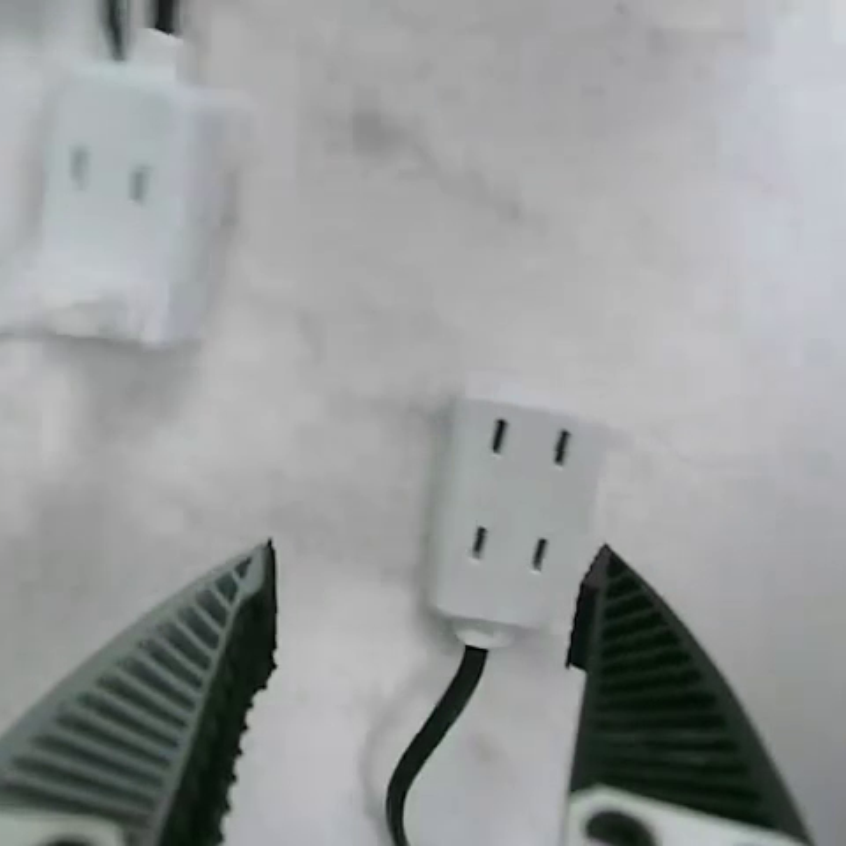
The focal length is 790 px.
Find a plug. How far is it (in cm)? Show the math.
Pixel: (522, 462)
Opposite edges: (435, 504), (591, 530)
Size in pixels = √((591 - 435)² + (530 - 504)²) = 158 px
Actual size ≈ 3.1 cm
Depth = focal length × actual size / size in pixels = 790 × 3.1 / 158 = 15.5 cm
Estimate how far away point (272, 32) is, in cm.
15.7
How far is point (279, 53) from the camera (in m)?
0.157
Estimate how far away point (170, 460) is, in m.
0.180
